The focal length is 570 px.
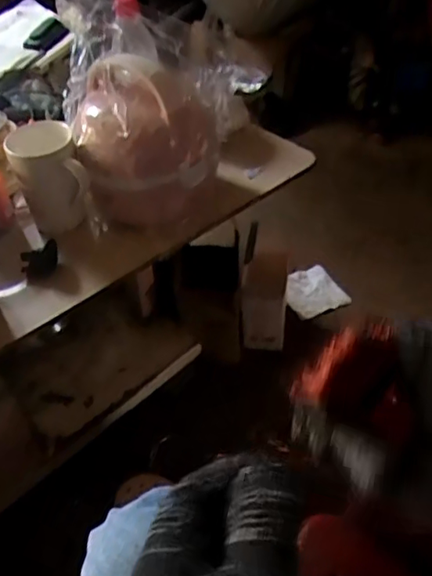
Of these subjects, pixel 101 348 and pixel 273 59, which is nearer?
pixel 101 348

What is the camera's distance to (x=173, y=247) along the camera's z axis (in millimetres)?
721

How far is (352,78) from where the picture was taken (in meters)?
1.598

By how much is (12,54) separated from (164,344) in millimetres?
551

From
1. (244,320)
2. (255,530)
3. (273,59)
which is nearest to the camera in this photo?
(255,530)

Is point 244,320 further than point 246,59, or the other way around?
point 246,59

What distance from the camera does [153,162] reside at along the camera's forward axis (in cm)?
64.4

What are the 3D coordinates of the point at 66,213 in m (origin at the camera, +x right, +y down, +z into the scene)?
(-0.187, -0.093, 0.709)

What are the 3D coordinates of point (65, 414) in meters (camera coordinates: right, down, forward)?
(-0.248, 0.209, 0.940)

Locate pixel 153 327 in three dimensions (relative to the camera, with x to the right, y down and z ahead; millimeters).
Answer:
(-109, 70, 1004)

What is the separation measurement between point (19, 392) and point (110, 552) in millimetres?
572

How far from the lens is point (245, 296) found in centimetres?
104.5

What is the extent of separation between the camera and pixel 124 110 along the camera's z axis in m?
0.620

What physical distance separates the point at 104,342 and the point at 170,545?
0.788 metres

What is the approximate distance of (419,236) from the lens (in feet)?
4.144

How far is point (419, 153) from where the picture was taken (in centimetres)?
156.8

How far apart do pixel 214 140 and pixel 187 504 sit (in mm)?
508

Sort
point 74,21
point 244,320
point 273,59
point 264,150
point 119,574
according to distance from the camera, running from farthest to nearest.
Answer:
1. point 273,59
2. point 244,320
3. point 264,150
4. point 74,21
5. point 119,574

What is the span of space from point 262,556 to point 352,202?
109.6 centimetres

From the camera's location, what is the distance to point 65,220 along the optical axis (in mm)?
716

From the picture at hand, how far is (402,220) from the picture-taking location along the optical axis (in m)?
1.275

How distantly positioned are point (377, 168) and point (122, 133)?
3.642ft
